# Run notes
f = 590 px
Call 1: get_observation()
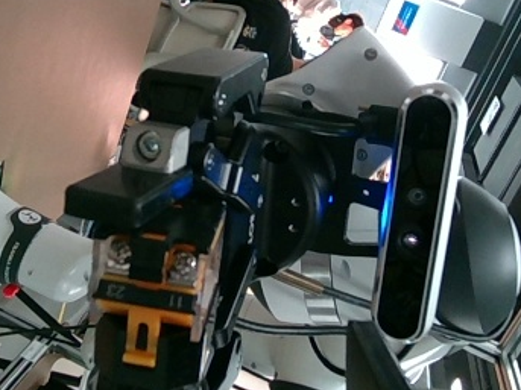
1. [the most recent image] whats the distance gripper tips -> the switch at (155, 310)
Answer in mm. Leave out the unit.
25
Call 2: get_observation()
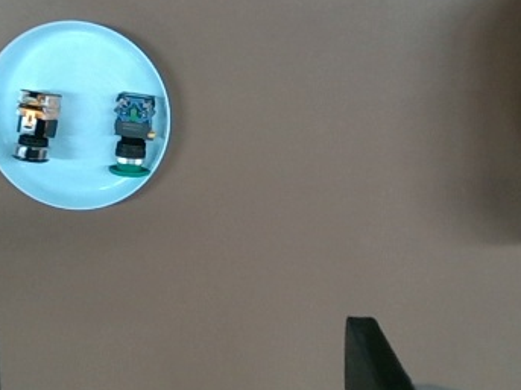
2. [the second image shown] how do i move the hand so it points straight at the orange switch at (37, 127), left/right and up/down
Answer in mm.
left by 154, up by 13
